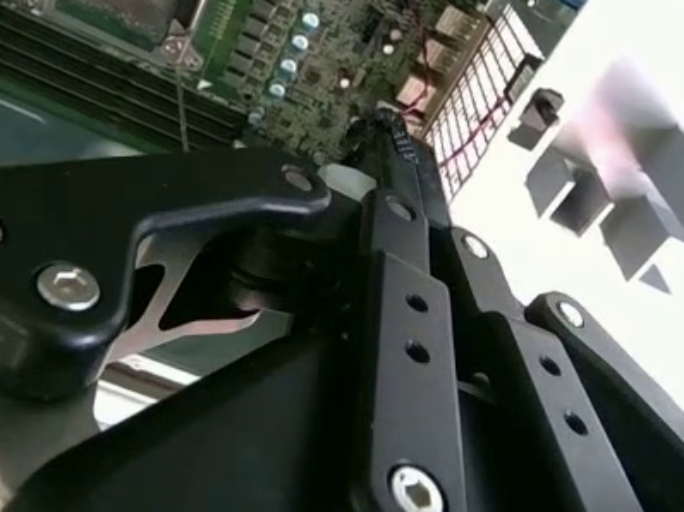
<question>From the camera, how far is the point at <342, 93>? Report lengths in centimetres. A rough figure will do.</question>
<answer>35 cm</answer>
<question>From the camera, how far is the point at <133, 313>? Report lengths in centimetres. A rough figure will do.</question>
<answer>10 cm</answer>
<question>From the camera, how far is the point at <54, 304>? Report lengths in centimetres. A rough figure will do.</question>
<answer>7 cm</answer>
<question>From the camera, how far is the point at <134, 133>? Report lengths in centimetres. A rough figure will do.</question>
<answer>37 cm</answer>
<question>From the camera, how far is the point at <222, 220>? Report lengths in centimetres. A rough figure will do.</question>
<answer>10 cm</answer>
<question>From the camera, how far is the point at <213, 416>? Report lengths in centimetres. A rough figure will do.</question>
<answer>7 cm</answer>
